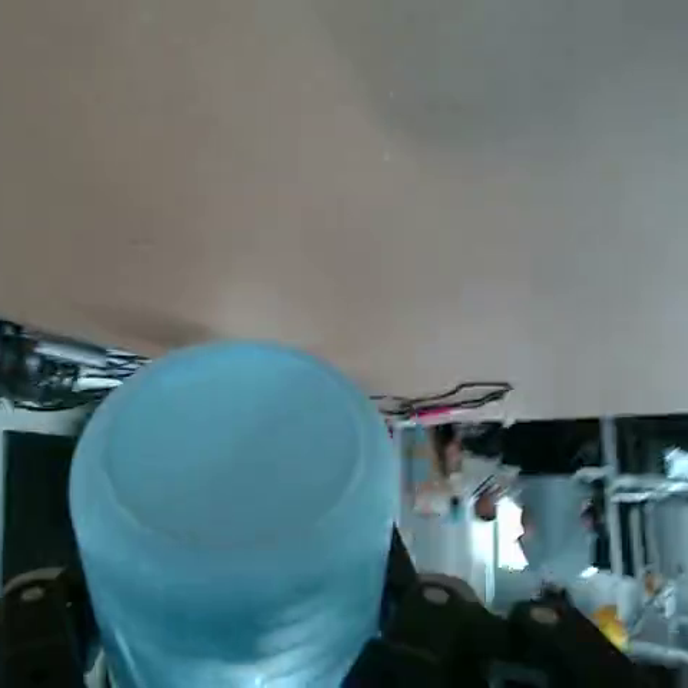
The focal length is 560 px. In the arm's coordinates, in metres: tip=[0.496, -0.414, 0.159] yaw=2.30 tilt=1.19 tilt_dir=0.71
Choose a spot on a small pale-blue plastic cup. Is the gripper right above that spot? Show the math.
Small pale-blue plastic cup: at (237, 489)
Where the gripper would land: (286, 31)
Gap right in the picture ≈ 0.001 m
Gap up in the picture ≈ 0.069 m, ignoring height (the point only appears below the landing spot because of the viewpoint)
Picture right, in the arm's axes = (cos(yaw), sin(yaw)) = (cos(2.30), sin(2.30)) = (-0.666, 0.746)
Picture up, in the arm's axes = (-sin(yaw), cos(yaw)) = (-0.746, -0.666)
Move = gap right × picture right + gap up × picture up = 0.001 × (-0.666, 0.746) + 0.069 × (-0.746, -0.666) = (-0.052, -0.045) m
Target = tip + move = (0.496, -0.414) + (-0.052, -0.045) = (0.444, -0.459) m
Length of the move = √((-0.052)² + (-0.045)²) = 0.069 m
Lined up (within 0.02 m)? 0.069 ≥ 0.02, so no
